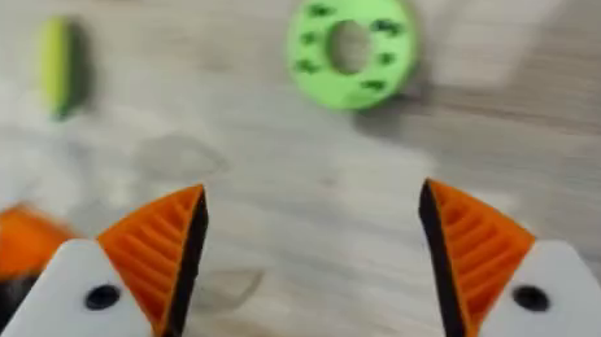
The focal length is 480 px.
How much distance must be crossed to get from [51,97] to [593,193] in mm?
446

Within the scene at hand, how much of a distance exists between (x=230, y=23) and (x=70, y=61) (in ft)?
0.550

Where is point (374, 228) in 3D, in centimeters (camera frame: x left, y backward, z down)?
(-6.0, -38.4, 4.9)

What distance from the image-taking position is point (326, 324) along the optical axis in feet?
1.429

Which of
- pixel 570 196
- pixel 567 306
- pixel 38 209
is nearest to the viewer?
pixel 567 306

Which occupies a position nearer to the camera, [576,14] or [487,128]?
[576,14]

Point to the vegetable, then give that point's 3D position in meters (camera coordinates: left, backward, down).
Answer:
[57, 66], at (0.216, -0.425, -0.091)

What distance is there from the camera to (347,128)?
0.366 meters

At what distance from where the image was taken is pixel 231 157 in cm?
41.5

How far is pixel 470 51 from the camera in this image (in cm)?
31.5

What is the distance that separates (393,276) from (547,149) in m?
0.155

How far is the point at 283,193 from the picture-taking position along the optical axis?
16.02 inches

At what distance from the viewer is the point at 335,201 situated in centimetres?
39.0

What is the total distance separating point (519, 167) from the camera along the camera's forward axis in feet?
1.071

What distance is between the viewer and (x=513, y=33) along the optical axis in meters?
0.302

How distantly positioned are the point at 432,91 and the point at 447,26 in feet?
0.144

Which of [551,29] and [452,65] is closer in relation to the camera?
[551,29]

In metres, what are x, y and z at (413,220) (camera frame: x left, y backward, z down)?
(-0.088, -0.369, 0.041)
